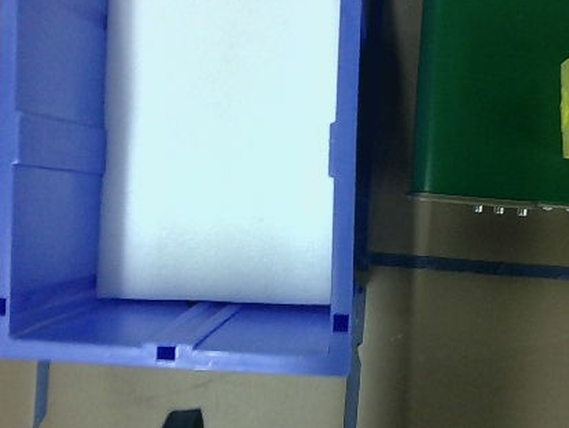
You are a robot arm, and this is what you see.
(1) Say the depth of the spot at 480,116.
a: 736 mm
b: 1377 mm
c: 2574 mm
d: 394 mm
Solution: d: 394 mm
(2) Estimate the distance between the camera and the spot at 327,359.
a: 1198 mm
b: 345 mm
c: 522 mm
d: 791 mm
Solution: b: 345 mm
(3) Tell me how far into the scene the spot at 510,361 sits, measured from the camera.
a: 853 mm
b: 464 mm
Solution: b: 464 mm
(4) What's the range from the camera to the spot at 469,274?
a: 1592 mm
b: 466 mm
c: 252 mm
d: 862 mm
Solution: b: 466 mm
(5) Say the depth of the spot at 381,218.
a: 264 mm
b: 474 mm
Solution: b: 474 mm
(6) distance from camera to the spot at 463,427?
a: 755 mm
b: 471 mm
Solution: b: 471 mm
